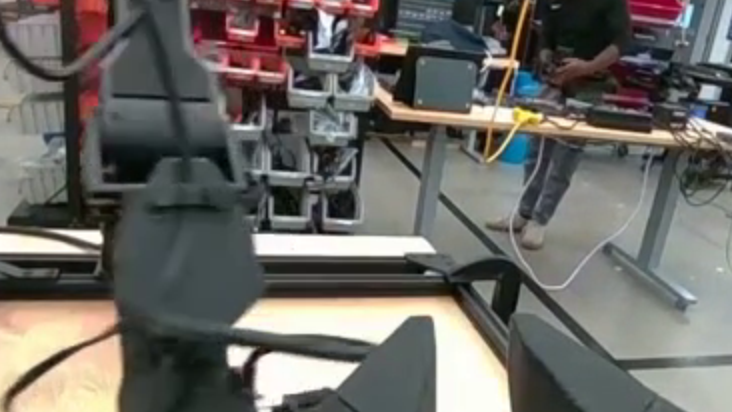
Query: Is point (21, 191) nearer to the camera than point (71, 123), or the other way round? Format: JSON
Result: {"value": "point (71, 123)"}
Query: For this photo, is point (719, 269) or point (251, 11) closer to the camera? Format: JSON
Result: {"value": "point (251, 11)"}
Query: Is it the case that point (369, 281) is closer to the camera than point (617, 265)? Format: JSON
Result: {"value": true}
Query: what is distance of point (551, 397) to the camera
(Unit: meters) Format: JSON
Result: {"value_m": 0.08}
